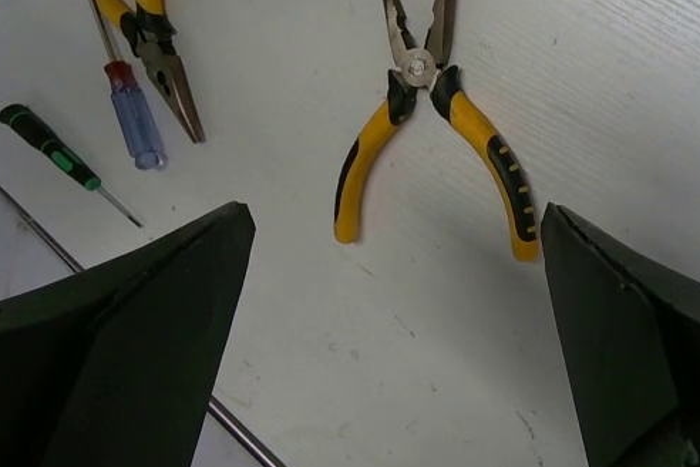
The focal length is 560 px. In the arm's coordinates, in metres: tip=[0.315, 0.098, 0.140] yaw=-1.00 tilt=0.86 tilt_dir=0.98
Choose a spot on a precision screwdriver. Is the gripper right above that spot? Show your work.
Precision screwdriver: pixel (16, 117)
Where the gripper would land: (515, 164)
Gap right in the picture ≈ -0.378 m
Gap up in the picture ≈ 0.011 m
Picture right, in the arm's axes = (cos(yaw), sin(yaw)) = (cos(-1.00), sin(-1.00)) = (0.540, -0.841)
Picture up, in the arm's axes = (-sin(yaw), cos(yaw)) = (0.841, 0.540)
Move = gap right × picture right + gap up × picture up = -0.378 × (0.540, -0.841) + 0.011 × (0.841, 0.540) = (-0.195, 0.324) m
Goal = tip + move = (0.315, 0.098) + (-0.195, 0.324) = (0.120, 0.422) m
Distance to move = √((-0.195)² + 0.324²) = 0.378 m
Lined up (within 0.02 m)? 0.378 ≥ 0.02, so no
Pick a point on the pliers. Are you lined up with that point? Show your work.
Pliers: pixel (424, 67)
Where the gripper would land: (515, 164)
Gap right in the picture ≈ -0.047 m
Gap up in the picture ≈ 0.044 m
Picture right, in the arm's axes = (cos(yaw), sin(yaw)) = (cos(-1.00), sin(-1.00)) = (0.540, -0.841)
Picture up, in the arm's axes = (-sin(yaw), cos(yaw)) = (0.841, 0.540)
Move = gap right × picture right + gap up × picture up = -0.047 × (0.540, -0.841) + 0.044 × (0.841, 0.540) = (0.012, 0.063) m
Goal = tip + move = (0.315, 0.098) + (0.012, 0.063) = (0.327, 0.161) m
Distance to move = √(0.012² + 0.063²) = 0.064 m
Lined up (within 0.02 m)? 0.064 ≥ 0.02, so no
